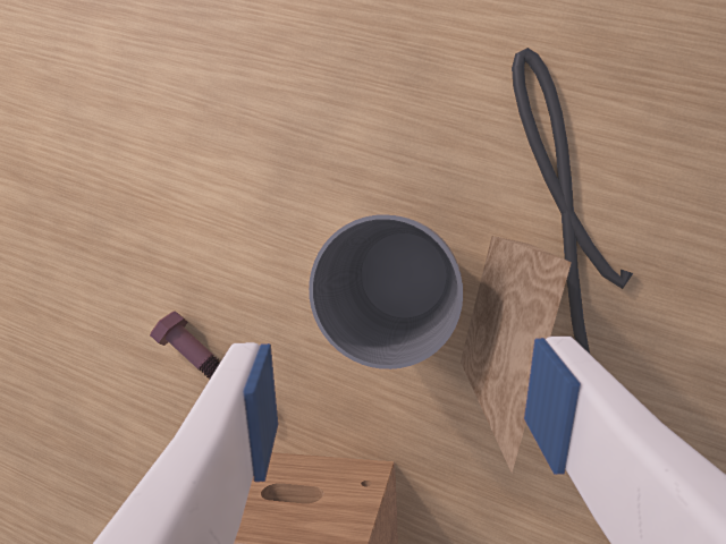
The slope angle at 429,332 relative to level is 83 degrees.
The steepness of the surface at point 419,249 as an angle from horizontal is 0 degrees.
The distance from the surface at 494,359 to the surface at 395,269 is 6.0 cm.
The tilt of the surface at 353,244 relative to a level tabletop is 81 degrees.
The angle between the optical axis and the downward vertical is 15 degrees.
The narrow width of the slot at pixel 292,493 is 1.2 cm.
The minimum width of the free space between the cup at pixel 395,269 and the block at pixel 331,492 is 6.1 cm.
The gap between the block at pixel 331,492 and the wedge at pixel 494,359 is 5.7 cm.
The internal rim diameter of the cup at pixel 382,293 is 4.8 cm.
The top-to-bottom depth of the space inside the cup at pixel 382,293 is 4.6 cm.
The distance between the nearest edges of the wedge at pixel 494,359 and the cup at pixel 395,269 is 1.2 cm.
